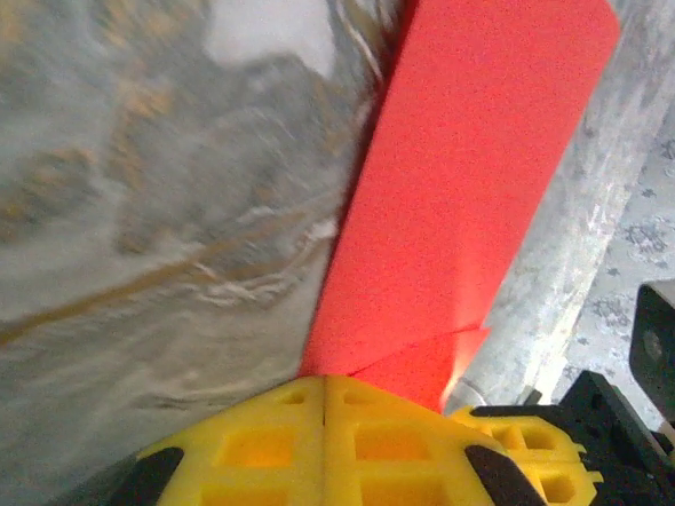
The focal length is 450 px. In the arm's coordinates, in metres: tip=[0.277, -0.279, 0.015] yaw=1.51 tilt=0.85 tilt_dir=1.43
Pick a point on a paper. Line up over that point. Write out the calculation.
Paper: pixel (458, 174)
Where the gripper would land: (309, 392)
Error right in the image ≈ 0.045 m
Error up in the image ≈ 0.037 m
Image right, in the arm's axes = (cos(yaw), sin(yaw)) = (cos(1.51), sin(1.51)) = (0.061, 0.998)
Image up, in the arm's axes = (-sin(yaw), cos(yaw)) = (-0.998, 0.061)
Move = error right × image right + error up × image up = 0.045 × (0.061, 0.998) + 0.037 × (-0.998, 0.061) = (-0.034, 0.047) m
Target = tip + move = (0.277, -0.279) + (-0.034, 0.047) = (0.243, -0.232) m
Distance to move = √((-0.034)² + 0.047²) = 0.058 m
Lined up to begin with (within 0.02 m)? 0.058 ≥ 0.02, so no
